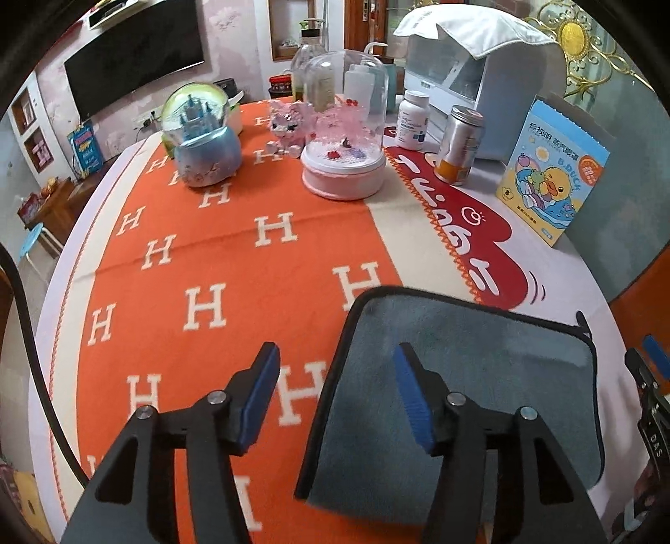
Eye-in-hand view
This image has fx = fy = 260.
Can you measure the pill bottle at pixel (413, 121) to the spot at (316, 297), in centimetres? 32.4 cm
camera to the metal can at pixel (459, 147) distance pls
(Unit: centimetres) 28.2 cm
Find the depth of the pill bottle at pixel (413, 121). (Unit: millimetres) 339 mm
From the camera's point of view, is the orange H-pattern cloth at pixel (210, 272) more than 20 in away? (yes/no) no
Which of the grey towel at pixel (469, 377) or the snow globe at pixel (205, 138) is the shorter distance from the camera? the grey towel
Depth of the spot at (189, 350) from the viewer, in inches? 7.8 in
